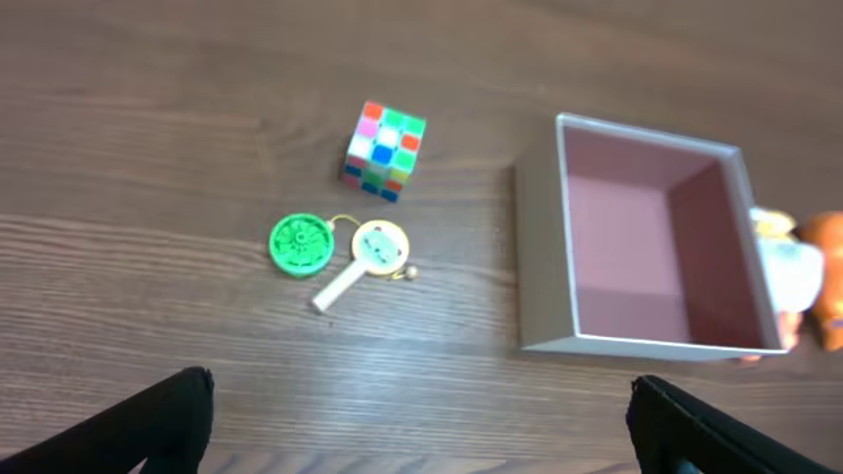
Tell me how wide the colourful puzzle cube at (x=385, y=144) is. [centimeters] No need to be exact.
roughly 6 cm
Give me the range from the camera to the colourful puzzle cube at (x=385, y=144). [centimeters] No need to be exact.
36 cm from the camera.
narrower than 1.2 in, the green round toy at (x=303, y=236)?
no
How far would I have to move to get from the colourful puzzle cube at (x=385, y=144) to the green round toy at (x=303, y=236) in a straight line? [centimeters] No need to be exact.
About 10 cm.
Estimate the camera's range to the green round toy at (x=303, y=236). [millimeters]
Estimated at 350 mm.
